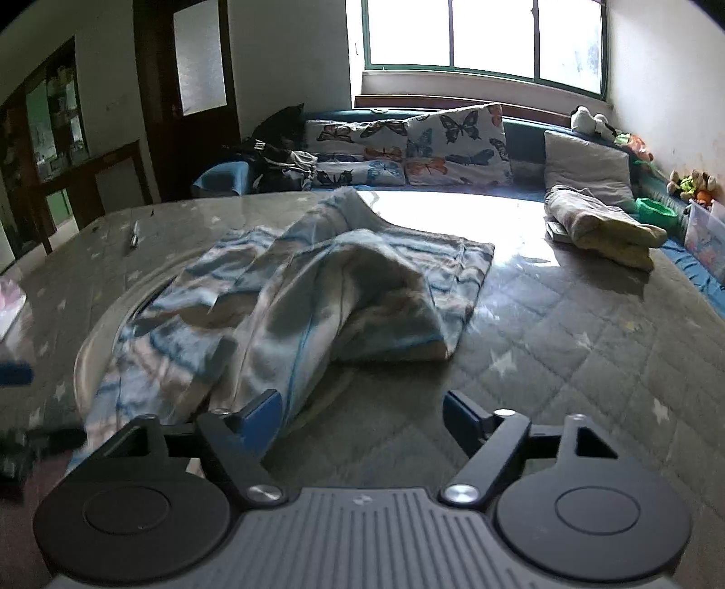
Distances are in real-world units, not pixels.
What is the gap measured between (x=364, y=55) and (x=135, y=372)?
9.412 ft

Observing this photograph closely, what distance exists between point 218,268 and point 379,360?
238 mm

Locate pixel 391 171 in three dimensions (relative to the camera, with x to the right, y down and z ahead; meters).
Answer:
(0.154, -0.753, 1.657)

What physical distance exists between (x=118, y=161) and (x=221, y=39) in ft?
4.169

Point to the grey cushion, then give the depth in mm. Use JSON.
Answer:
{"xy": [589, 168], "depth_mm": 1503}

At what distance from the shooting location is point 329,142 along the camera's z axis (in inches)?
68.59

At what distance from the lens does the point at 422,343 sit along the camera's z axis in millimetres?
246

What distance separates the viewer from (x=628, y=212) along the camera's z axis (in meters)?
1.384

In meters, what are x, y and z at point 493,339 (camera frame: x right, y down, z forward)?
(0.112, 0.020, 0.274)

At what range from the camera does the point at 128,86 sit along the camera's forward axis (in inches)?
69.54

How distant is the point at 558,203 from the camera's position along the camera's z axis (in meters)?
0.445

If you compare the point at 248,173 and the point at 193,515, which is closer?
the point at 193,515

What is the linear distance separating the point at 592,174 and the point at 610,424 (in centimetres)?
196.2

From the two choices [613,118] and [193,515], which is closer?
[193,515]

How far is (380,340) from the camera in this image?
25.3 cm

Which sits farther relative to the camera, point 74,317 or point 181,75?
point 181,75

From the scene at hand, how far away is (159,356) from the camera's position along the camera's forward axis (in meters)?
0.260

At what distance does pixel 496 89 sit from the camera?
203.9 cm

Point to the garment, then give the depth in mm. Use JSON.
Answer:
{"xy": [295, 290], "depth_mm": 255}
